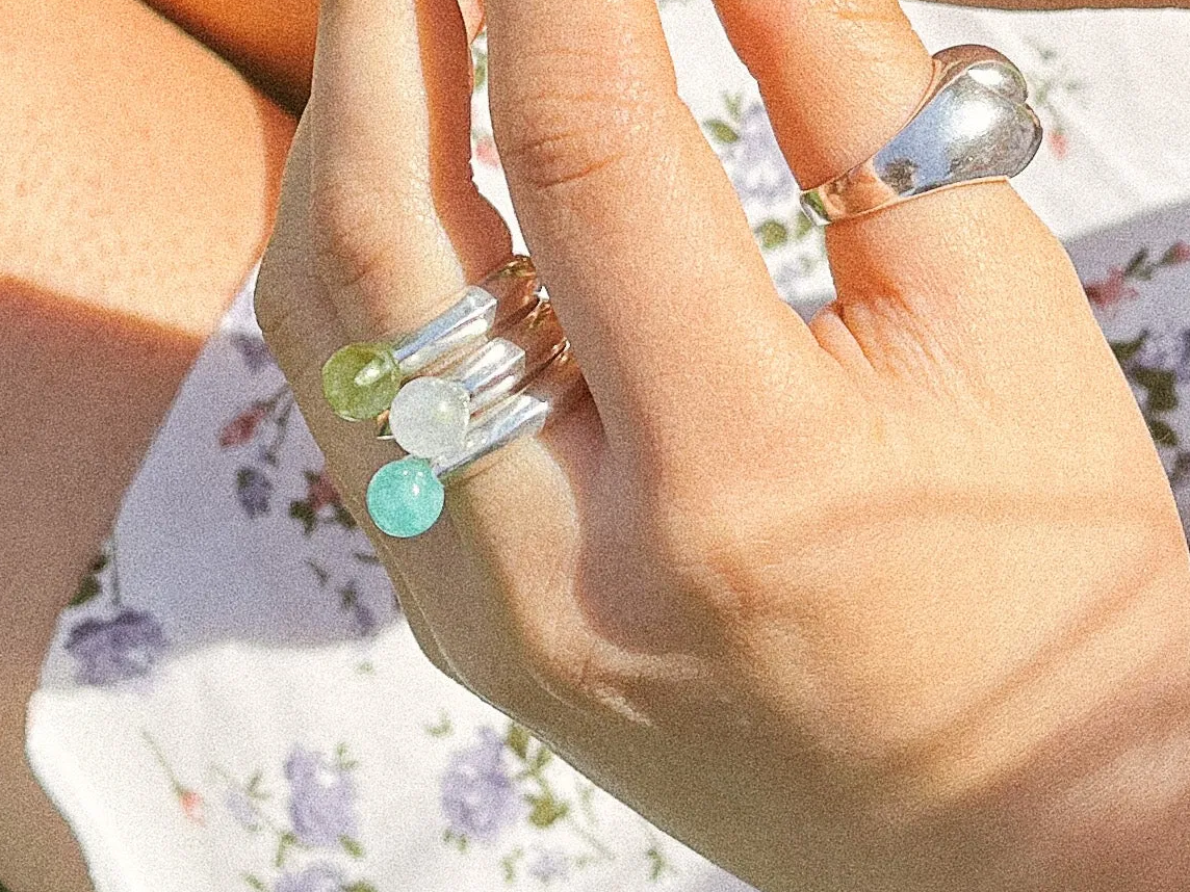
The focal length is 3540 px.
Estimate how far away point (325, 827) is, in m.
0.406
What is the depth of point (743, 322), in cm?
31.5
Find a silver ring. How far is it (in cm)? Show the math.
Location: (942, 140)
Edge pixels: (818, 219), (1025, 86)
Span in the image = √((1025 − 818)² + (219 − 86)²) = 246 px
True span ≈ 2.3 cm
Distance from the camera = focal length × true span / span in the image = 3540 × 2.3 / 246 = 33.1 cm
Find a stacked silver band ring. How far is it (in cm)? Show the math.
Location: (454, 393)
Edge pixels: (366, 503), (545, 288)
Span in the image = √((545 − 366)² + (503 − 288)²) = 280 px
True span ≈ 2.6 cm
Distance from the camera = focal length × true span / span in the image = 3540 × 2.6 / 280 = 32.9 cm
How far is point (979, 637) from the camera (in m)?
0.326
